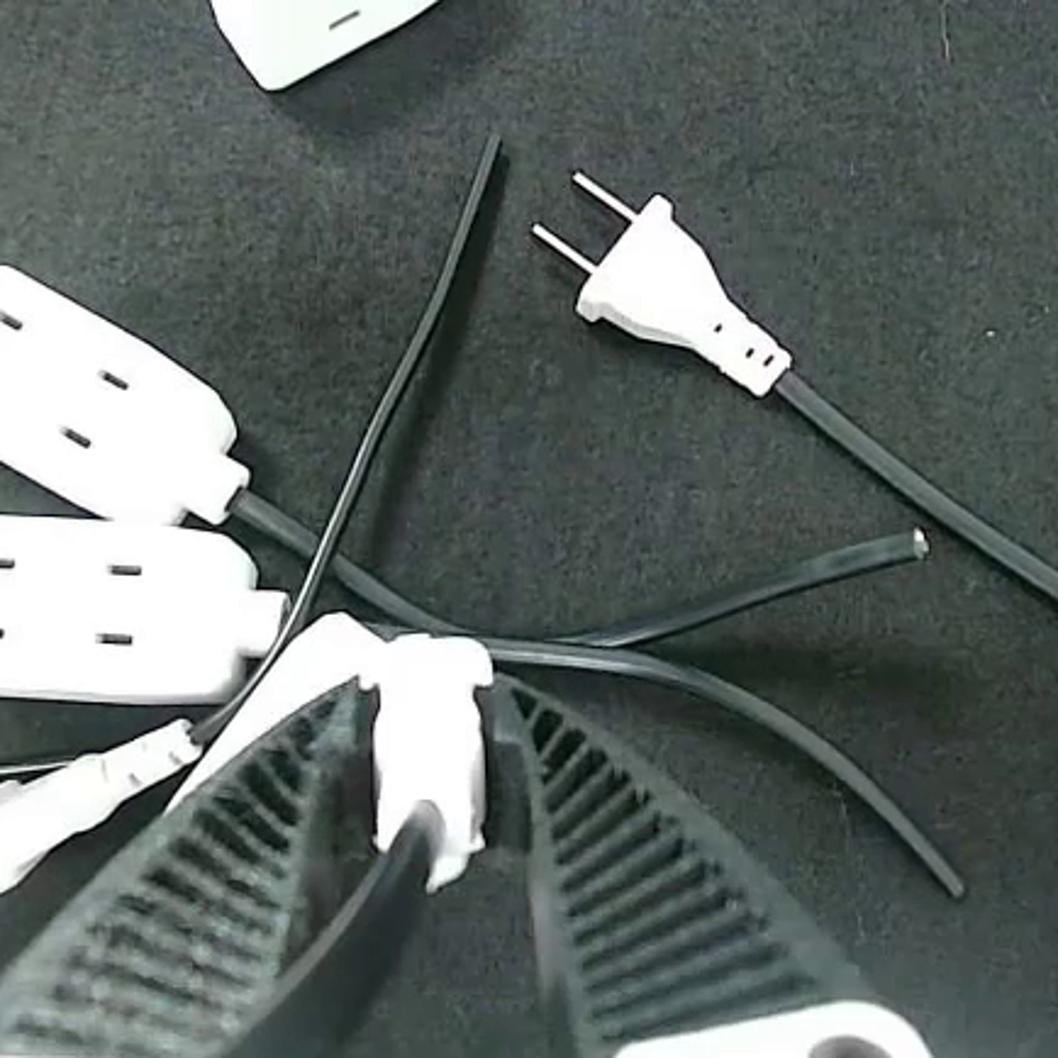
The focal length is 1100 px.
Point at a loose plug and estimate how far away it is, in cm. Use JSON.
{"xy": [664, 291], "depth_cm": 19.8}
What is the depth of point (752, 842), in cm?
18.9
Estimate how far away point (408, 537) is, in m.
0.20
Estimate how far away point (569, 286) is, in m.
0.21
